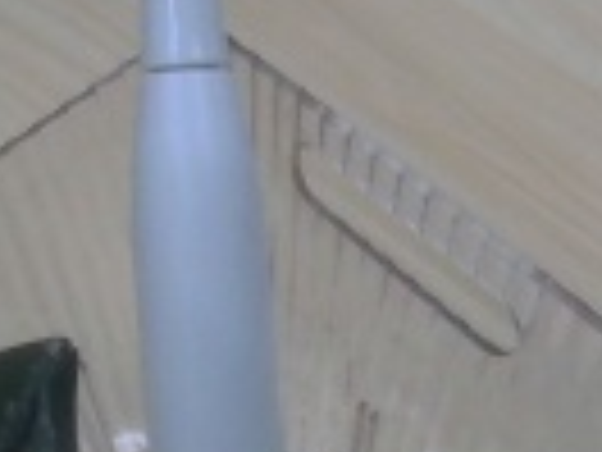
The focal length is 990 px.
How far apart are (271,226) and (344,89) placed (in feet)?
0.527

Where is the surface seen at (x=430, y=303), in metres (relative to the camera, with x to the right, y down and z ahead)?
(0.022, 0.014, 0.171)

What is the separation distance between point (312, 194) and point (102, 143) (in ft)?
0.130

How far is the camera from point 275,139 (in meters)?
0.181

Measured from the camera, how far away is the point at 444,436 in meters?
0.186

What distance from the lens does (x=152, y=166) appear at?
168 mm

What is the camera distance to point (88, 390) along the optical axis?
0.220 metres

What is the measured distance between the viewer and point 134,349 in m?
0.221

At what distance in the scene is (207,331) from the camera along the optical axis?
16.4cm

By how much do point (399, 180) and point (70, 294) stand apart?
75 mm

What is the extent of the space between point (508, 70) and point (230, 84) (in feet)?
0.675

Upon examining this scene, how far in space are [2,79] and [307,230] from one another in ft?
0.661

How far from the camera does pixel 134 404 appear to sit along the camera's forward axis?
0.234 metres

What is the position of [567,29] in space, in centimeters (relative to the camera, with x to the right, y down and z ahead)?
(9.6, -7.0, 37.1)

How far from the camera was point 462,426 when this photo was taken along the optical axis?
0.590 feet

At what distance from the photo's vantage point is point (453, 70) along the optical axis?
0.356 meters

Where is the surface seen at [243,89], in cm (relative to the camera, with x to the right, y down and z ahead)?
(-1.0, -2.3, 17.7)

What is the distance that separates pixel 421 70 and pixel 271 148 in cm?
18.4
